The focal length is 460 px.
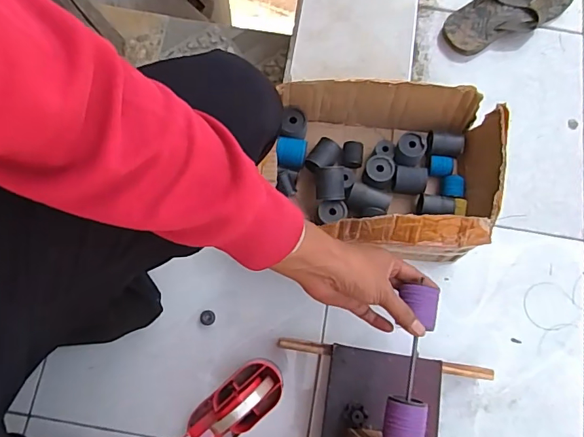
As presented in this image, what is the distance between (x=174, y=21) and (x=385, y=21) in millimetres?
502

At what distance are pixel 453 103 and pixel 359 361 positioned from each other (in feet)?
1.371

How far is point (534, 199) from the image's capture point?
76.7cm

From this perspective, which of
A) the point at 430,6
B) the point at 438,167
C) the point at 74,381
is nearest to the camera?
the point at 74,381

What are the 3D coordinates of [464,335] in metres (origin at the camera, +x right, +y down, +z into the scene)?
(0.264, 0.179, 0.706)

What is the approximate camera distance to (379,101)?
0.728m

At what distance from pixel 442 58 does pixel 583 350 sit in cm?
53.8

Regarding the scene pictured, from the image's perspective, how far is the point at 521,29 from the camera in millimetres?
832

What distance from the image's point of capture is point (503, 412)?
681 millimetres

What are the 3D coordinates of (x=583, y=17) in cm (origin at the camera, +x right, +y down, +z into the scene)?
(54.6, -37.8, 86.7)

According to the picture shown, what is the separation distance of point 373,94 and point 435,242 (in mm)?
251

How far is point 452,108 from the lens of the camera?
2.386 feet

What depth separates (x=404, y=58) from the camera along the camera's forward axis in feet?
2.510

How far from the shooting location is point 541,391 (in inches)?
27.21

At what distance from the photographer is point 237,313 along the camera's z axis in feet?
2.310

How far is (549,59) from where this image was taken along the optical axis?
84.3 cm

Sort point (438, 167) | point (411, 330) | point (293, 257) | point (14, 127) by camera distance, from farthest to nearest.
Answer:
point (438, 167), point (411, 330), point (293, 257), point (14, 127)

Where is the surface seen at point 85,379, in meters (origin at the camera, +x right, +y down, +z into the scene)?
(-0.303, 0.236, 0.679)

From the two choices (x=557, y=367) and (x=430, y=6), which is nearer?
(x=557, y=367)

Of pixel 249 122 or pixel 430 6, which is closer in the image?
pixel 249 122

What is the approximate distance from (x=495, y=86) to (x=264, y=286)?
1.755 feet

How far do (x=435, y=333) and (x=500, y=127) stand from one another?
0.324 m

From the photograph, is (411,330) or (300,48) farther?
(300,48)
